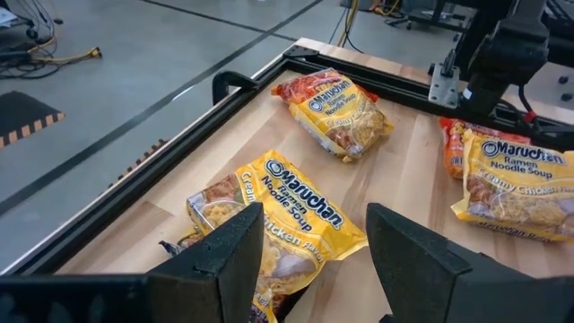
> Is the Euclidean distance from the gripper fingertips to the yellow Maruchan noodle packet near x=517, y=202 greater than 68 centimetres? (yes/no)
No
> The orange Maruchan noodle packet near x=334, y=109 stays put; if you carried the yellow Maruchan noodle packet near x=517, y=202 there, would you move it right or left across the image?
Left
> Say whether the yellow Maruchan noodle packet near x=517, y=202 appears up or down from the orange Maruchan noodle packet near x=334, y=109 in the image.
Down
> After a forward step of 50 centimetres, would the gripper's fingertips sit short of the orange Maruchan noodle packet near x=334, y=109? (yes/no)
No
